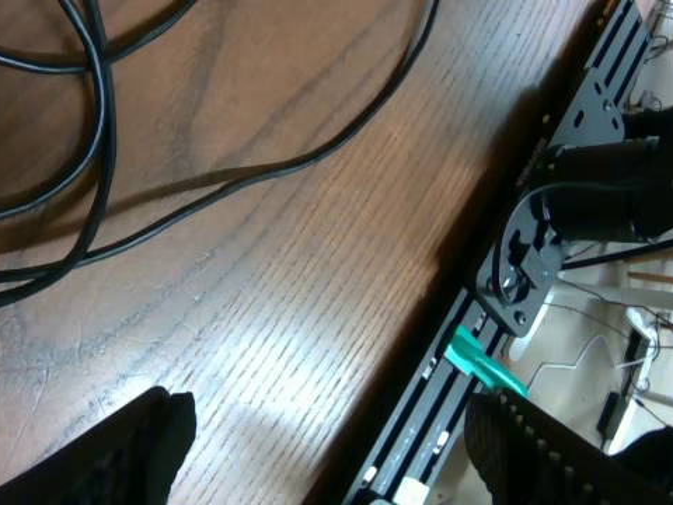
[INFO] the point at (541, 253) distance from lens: 0.304 m.
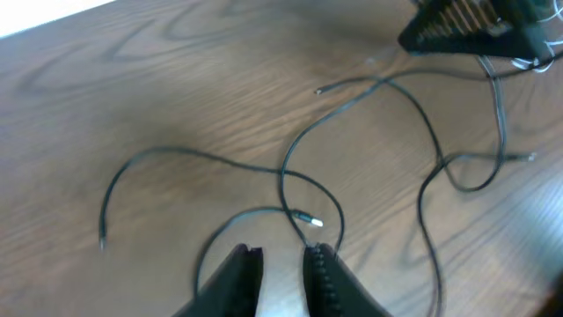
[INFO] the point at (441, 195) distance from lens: 0.407 m.
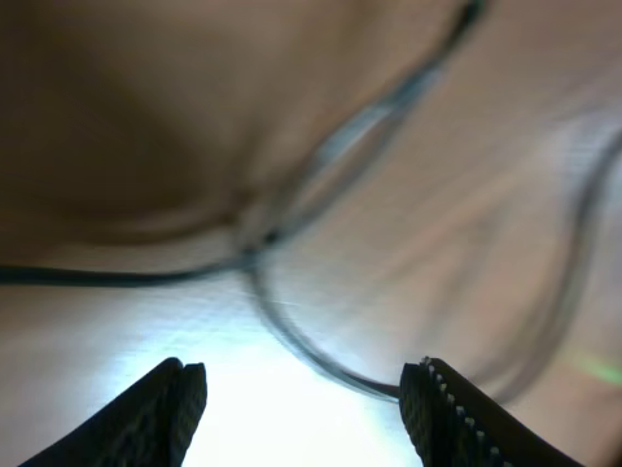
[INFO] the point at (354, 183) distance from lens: 0.171 m.
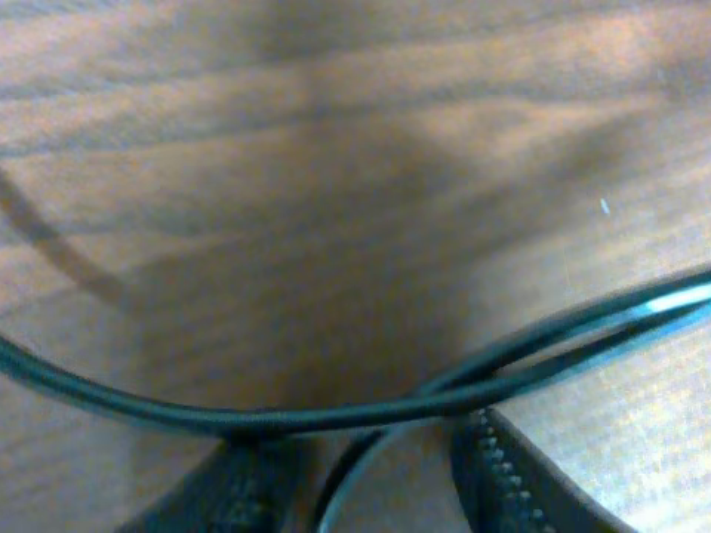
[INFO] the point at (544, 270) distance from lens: 0.100 m.
